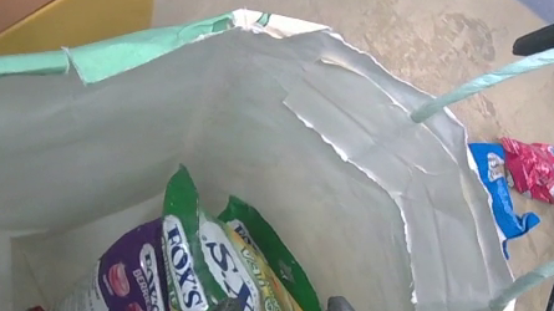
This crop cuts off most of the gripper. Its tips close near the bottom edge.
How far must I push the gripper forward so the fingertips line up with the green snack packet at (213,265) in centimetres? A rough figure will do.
The green snack packet at (213,265): 4cm.
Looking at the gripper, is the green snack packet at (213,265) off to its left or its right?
left
